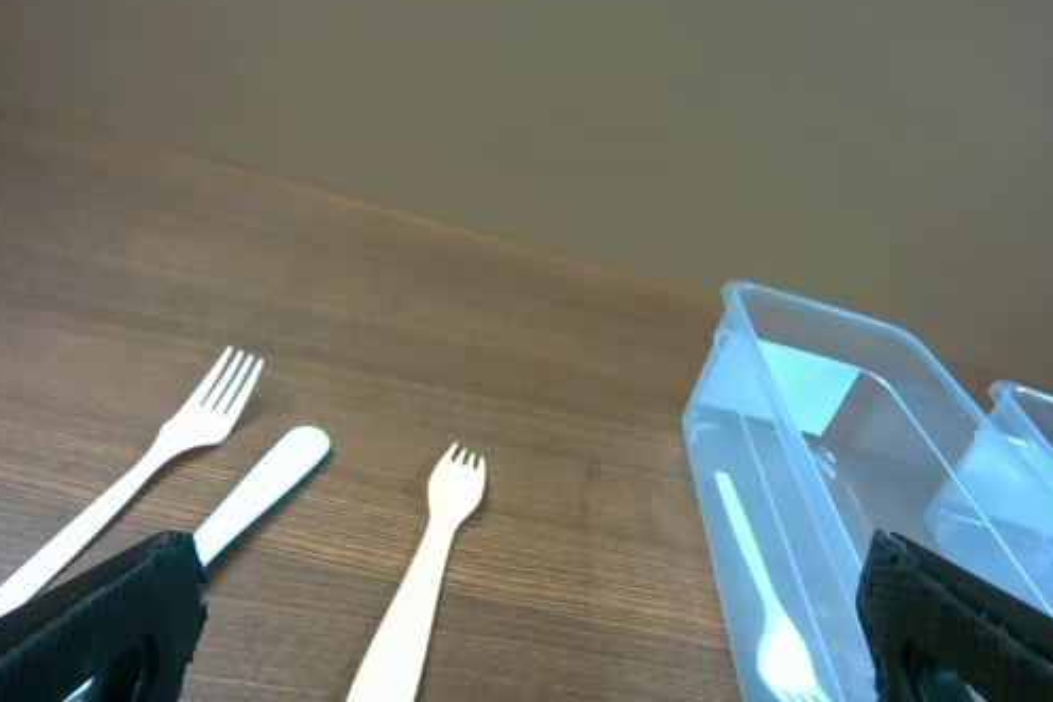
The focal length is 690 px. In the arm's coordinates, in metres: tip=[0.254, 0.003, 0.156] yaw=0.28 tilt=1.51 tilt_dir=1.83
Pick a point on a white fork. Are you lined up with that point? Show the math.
White fork: pixel (200, 425)
Going straight down, the gripper lands: below the picture
Error right in the picture ≈ -0.116 m
Error up in the picture ≈ 0.195 m
Picture right, in the arm's axes = (cos(yaw), sin(yaw)) = (cos(0.28), sin(0.28)) = (0.961, 0.276)
Picture up, in the arm's axes = (-sin(yaw), cos(yaw)) = (-0.276, 0.961)
Move = error right * picture right + error up * picture up = -0.116 * (0.961, 0.276) + 0.195 * (-0.276, 0.961) = (-0.165, 0.155) m
Target = tip + move = (0.254, 0.003) + (-0.165, 0.155) = (0.089, 0.158) m
Distance to move = sqrt((-0.165)^2 + 0.155^2) = 0.226 m
Lined up (within 0.02 m)? 0.226 >= 0.02, so no
